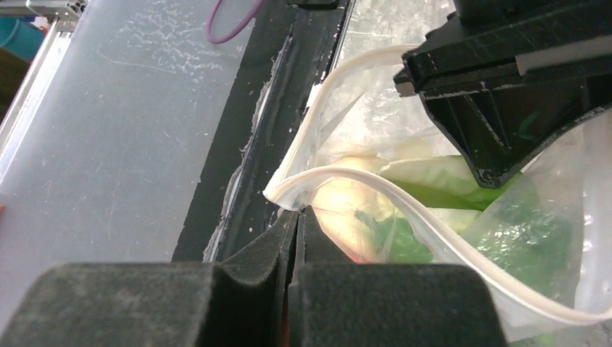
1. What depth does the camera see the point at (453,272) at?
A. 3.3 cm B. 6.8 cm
A
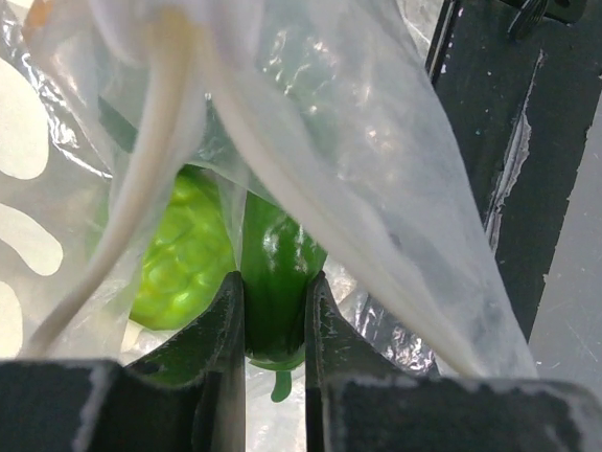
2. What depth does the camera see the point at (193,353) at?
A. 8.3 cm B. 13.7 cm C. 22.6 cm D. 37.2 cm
A
